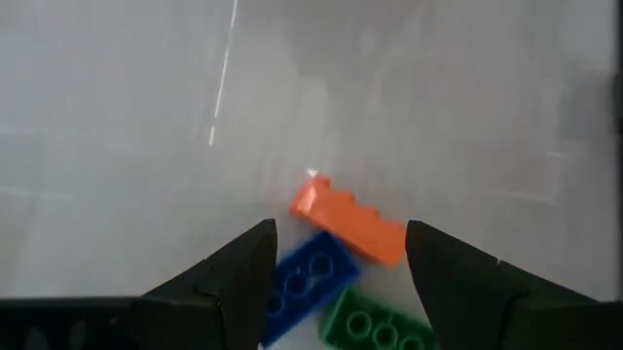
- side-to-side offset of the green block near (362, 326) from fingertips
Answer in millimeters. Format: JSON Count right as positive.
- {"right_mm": 15}
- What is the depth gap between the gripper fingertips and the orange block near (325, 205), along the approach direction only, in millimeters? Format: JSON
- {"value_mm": 52}
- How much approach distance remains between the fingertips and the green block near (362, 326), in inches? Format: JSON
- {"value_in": 1.3}
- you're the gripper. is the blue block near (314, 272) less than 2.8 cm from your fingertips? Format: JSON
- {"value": false}
